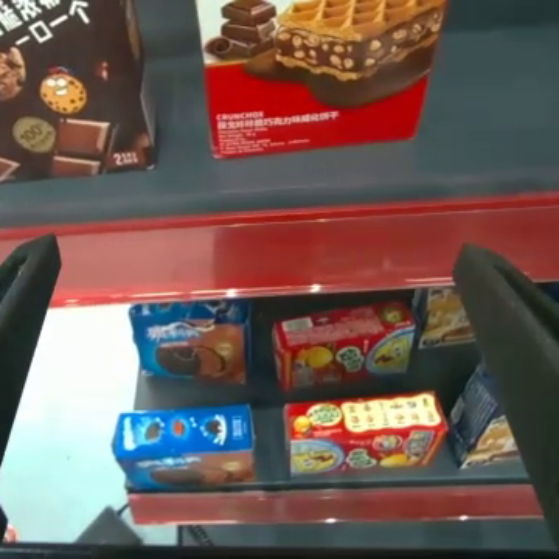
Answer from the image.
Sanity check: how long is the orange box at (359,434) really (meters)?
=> 0.141 m
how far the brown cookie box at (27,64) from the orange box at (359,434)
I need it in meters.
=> 0.400 m
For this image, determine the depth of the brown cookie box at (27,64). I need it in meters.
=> 0.199 m
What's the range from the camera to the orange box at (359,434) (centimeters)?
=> 46.2 cm
